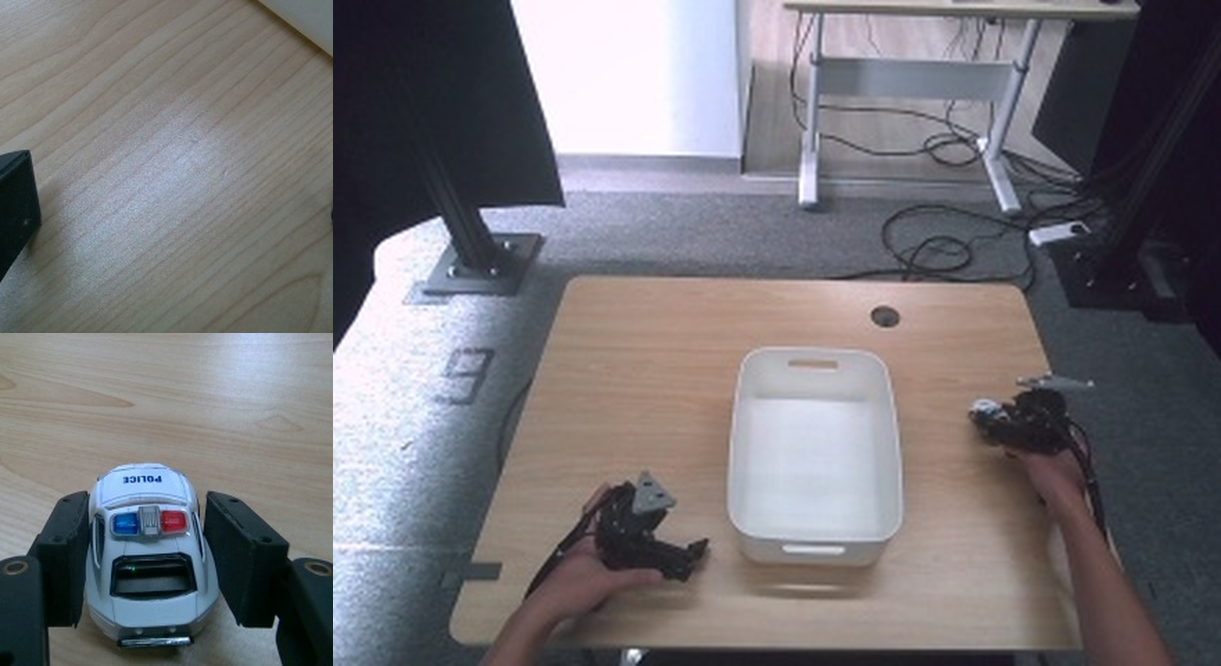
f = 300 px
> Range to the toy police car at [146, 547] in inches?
3.3 inches.
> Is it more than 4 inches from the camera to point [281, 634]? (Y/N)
N.
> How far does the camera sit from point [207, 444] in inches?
5.8 inches.
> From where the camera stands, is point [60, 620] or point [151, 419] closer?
Point [60, 620].
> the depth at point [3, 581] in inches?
2.3 inches.
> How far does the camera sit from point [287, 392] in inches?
6.6 inches.
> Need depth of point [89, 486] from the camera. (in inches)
5.3 inches.
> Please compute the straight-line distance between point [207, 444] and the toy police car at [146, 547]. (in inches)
3.1 inches.
